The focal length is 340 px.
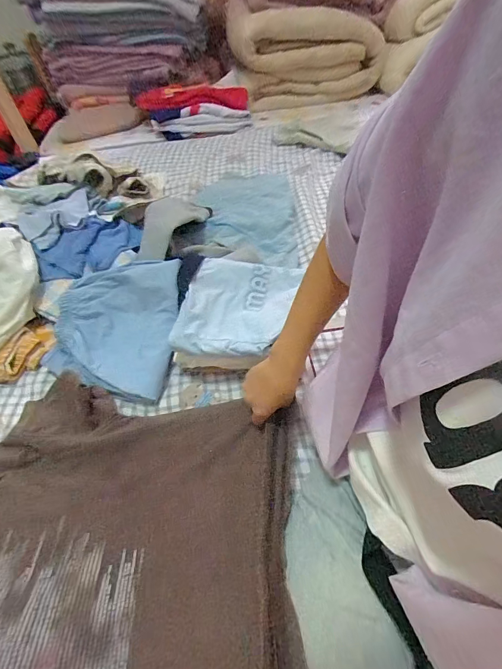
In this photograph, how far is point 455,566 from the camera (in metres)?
0.217

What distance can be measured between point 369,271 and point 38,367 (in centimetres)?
55.1

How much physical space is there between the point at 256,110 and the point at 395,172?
3.953 feet

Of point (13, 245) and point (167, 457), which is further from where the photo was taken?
point (13, 245)

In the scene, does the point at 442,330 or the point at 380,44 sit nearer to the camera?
the point at 442,330

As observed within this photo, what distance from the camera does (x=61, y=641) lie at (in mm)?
323

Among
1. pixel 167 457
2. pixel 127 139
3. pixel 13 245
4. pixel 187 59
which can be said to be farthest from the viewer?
pixel 187 59

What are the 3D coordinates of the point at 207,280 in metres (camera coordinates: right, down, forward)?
(-0.069, -0.087, 0.538)

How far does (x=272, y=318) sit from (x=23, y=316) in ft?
1.433

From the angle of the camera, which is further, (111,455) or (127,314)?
(127,314)

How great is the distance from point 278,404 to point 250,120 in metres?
1.084

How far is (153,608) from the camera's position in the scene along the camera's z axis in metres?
0.334

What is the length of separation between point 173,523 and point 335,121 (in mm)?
1293

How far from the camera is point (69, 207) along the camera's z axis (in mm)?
677

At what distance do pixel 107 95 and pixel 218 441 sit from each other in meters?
1.462

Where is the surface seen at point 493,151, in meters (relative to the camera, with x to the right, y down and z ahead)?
(0.106, -0.079, 0.146)

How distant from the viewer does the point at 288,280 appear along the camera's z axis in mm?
547

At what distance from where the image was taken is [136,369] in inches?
20.59

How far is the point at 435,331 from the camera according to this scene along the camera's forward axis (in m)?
0.168

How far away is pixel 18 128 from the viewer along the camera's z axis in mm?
1165

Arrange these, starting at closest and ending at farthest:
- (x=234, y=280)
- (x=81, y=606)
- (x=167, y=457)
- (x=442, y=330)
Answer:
(x=442, y=330)
(x=81, y=606)
(x=167, y=457)
(x=234, y=280)

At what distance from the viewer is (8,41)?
1.324m

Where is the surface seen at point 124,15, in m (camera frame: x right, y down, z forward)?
(-0.409, -1.032, 1.086)
